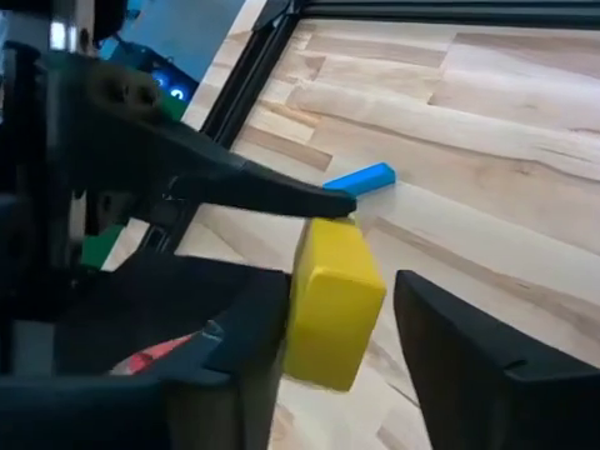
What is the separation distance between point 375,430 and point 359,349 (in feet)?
1.044

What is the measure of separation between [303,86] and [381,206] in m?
0.240

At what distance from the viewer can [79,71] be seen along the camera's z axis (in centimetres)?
9.8

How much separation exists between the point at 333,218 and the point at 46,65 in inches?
3.28

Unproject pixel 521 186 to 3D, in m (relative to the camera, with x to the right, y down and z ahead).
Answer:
(0.191, -0.033, 0.341)

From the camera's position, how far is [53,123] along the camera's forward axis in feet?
0.328

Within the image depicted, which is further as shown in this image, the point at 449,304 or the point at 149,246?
the point at 149,246

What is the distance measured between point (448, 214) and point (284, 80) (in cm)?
34.4

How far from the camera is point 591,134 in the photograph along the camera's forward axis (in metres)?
0.319

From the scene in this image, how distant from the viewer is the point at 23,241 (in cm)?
10.9

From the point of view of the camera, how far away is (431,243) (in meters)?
0.378

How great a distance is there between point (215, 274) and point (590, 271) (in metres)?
0.292

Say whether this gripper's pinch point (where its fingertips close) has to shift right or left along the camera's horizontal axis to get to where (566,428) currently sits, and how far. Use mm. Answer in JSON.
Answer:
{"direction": "right", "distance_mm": 18}

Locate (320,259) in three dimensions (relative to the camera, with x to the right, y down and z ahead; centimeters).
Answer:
(0.4, 0.7, 8.6)

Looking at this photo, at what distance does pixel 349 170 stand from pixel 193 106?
0.398 m

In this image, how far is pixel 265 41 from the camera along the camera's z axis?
63.9 centimetres

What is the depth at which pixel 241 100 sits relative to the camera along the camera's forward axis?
0.630 meters

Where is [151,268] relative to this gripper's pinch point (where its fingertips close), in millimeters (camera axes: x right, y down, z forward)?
(-63, -4, 27)

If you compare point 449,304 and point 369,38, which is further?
point 369,38

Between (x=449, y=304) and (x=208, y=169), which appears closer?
(x=449, y=304)

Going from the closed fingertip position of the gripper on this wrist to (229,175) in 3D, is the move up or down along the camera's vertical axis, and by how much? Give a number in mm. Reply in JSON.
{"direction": "up", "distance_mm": 31}

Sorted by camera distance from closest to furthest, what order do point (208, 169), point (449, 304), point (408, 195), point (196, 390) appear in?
point (196, 390) → point (449, 304) → point (208, 169) → point (408, 195)

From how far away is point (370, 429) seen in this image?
36.0 cm

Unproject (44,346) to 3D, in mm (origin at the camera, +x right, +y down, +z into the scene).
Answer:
(-69, 33, 110)

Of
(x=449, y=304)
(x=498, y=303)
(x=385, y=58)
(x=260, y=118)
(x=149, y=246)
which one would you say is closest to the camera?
(x=449, y=304)

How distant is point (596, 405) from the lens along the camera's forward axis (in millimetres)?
42

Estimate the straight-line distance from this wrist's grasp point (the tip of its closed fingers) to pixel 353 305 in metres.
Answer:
0.027
